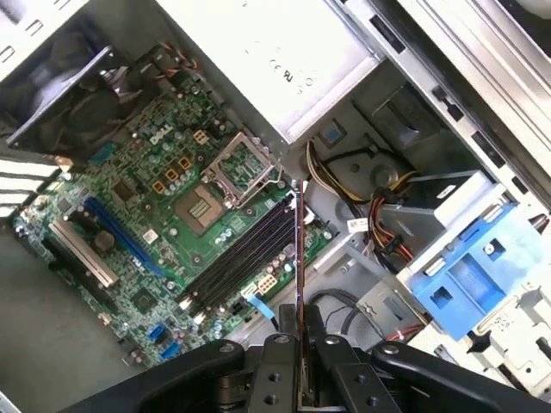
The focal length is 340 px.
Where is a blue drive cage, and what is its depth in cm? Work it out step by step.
Position in the image: (469, 274)
Edges: (430, 313), (529, 224)
Apparent size = √((529 − 430)² + (313 − 224)²) = 133 px
Real size ≈ 8.1 cm
Distance = focal length × real size ÷ apparent size = 340 × 8.1 ÷ 133 = 20.7 cm
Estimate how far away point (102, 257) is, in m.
0.358
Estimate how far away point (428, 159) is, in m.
0.295
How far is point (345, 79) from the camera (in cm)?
21.0
